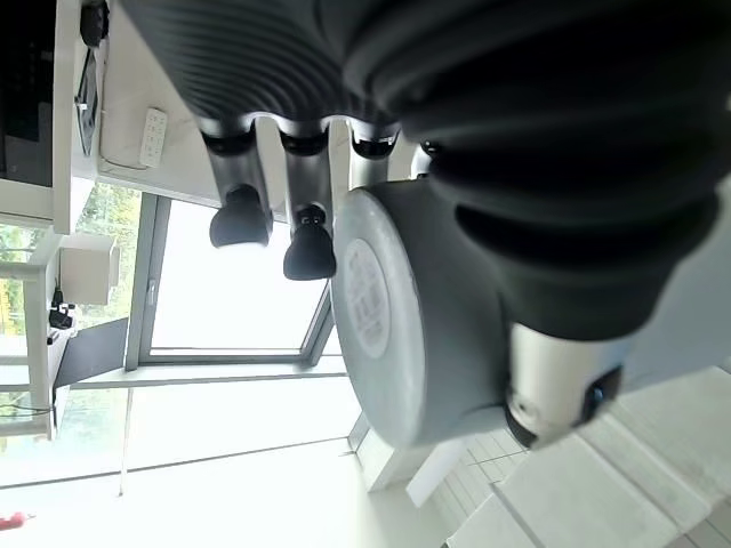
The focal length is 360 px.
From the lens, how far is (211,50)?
0.074 metres

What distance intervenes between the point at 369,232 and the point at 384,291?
0.019 m

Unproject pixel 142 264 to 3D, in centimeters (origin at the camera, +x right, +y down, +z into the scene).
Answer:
(-118.5, -15.8, 186.2)

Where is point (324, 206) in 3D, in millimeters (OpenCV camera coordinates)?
(-18, -35, 139)

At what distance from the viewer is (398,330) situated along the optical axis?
4.00 inches

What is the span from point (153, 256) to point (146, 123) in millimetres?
811

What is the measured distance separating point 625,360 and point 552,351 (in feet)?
0.111

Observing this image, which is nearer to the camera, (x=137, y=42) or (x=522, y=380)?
(x=522, y=380)

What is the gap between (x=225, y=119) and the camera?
0.100 meters

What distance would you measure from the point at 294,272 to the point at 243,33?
0.078m

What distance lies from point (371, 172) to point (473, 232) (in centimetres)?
7.9

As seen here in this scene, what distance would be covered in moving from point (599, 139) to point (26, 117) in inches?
45.00

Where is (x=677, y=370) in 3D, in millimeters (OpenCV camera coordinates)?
(93, 23, 106)

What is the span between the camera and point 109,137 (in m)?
1.245

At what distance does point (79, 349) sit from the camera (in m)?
1.257

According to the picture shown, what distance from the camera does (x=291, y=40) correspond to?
70 millimetres

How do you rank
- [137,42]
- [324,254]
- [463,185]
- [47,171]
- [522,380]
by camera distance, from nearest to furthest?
[463,185] < [522,380] < [324,254] < [47,171] < [137,42]

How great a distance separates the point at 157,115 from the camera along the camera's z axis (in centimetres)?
126.3

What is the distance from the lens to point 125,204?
171.5 cm

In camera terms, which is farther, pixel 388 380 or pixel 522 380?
pixel 388 380

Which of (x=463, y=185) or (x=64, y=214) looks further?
(x=64, y=214)

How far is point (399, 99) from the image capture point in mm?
64

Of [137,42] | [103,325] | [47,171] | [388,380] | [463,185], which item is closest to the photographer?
[463,185]
